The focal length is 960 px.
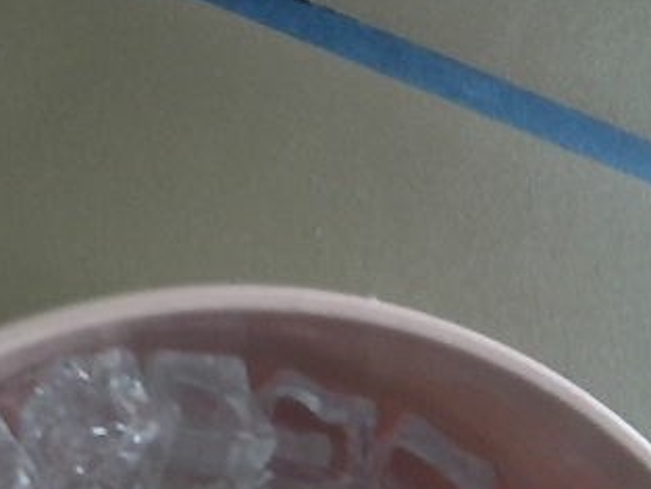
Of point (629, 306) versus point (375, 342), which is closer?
point (375, 342)

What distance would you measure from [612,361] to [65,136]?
0.153m

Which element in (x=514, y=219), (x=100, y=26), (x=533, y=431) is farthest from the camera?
(x=514, y=219)

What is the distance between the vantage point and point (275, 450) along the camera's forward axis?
191 millimetres

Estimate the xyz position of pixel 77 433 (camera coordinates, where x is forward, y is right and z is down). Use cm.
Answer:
(17.8, -4.7, 3.6)

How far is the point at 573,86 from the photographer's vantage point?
259mm

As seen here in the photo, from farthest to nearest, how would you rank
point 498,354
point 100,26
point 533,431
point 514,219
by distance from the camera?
point 514,219, point 100,26, point 533,431, point 498,354

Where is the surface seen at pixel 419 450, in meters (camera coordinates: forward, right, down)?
(0.201, 0.019, 0.043)

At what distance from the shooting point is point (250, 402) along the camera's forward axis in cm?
19.1

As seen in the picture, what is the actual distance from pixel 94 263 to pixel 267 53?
0.068 meters

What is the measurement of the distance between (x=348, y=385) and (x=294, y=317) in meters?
0.051

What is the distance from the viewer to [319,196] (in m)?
0.244

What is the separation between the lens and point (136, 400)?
18.2cm

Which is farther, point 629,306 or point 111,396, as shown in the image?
point 629,306

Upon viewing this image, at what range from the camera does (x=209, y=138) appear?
238 millimetres

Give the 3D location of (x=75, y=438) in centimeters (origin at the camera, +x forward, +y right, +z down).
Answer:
(17.9, -4.7, 3.7)

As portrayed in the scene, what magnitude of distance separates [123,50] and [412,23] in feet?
0.242

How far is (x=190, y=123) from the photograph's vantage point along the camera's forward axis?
0.237 meters

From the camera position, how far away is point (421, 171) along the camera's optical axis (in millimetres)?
250

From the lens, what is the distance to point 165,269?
0.236m

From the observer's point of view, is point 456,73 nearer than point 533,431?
No

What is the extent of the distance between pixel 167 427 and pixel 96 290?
5.9cm

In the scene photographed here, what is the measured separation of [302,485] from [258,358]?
28 millimetres
